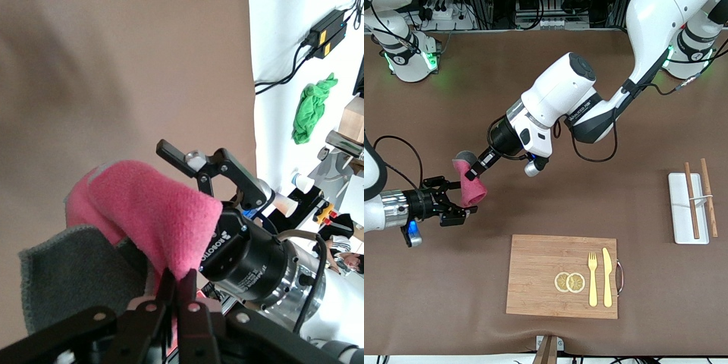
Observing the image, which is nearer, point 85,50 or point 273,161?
point 85,50

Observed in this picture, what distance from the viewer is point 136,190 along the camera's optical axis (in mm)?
179

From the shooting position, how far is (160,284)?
0.14 metres

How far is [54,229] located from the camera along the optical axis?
0.51 m

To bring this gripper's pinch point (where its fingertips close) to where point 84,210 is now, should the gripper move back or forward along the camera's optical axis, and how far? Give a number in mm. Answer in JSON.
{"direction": "forward", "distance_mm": 38}

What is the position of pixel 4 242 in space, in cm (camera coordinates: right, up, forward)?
(-26.9, -9.3, 45.7)

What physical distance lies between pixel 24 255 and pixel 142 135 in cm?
37.7

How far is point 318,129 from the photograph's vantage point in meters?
1.12

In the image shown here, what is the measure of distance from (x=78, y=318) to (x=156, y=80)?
17.25 inches

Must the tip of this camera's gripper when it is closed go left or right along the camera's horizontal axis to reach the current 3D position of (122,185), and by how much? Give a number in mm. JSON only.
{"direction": "left", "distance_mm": 36}

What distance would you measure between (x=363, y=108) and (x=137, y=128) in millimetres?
1084

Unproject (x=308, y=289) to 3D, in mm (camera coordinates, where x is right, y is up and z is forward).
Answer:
(123, -104, 277)

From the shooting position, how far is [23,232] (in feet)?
1.54

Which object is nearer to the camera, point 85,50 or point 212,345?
point 212,345

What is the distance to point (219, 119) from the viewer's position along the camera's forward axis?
663 mm

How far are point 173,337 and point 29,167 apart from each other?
37.1 cm

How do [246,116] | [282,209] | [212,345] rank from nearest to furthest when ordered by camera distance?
[212,345]
[246,116]
[282,209]

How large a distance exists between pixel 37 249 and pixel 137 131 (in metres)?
0.36

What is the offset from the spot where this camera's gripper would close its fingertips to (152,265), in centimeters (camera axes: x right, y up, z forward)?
(-1.6, 1.7, 0.4)

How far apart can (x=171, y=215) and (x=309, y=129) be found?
922 millimetres

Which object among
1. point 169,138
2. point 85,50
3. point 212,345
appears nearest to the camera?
point 212,345

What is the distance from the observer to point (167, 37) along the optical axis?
18.11 inches

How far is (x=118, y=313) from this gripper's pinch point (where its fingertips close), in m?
0.04

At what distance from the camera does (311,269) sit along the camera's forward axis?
0.29 meters

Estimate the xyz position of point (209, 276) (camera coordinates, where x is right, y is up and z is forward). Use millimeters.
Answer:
(26, -88, 269)

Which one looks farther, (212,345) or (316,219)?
(316,219)

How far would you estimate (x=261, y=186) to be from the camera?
0.31 m
